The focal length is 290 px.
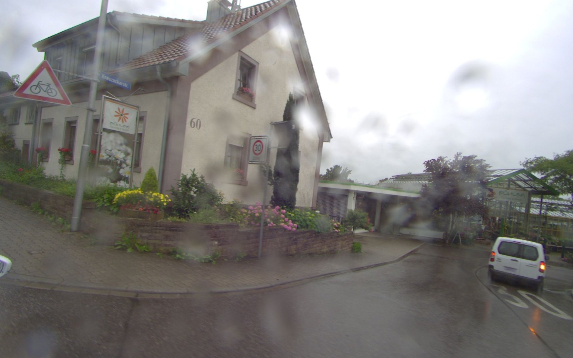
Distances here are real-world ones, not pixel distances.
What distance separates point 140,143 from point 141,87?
2.56 m

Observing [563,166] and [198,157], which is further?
[563,166]

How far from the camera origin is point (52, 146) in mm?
12634

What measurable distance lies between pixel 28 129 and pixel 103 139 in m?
10.3

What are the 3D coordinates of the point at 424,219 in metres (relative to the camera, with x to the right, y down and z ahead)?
(12.21, 2.76, 26.35)

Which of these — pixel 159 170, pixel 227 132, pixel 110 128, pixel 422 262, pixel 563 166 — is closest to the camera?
pixel 110 128

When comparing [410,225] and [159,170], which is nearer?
[159,170]

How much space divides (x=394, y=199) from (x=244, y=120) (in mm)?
18857

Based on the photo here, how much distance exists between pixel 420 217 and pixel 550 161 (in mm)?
11326

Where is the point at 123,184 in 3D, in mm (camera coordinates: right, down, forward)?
(-4552, -65, 8157)

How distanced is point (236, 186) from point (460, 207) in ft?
57.2

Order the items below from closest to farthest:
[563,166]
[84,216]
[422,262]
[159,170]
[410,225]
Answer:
1. [84,216]
2. [159,170]
3. [422,262]
4. [563,166]
5. [410,225]

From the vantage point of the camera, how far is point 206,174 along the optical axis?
9410 millimetres

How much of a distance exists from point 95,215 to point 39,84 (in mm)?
2482

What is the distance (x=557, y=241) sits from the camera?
27.6 m

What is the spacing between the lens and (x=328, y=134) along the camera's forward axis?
51.5 feet

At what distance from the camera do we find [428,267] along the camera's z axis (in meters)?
12.8

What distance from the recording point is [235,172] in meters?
10.3

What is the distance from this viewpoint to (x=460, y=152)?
2267 cm

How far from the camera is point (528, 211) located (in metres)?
27.1

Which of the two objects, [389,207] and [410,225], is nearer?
[389,207]

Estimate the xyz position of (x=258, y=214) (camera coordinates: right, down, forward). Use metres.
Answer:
(-0.86, 0.76, 8.61)

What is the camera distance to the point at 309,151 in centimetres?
1475
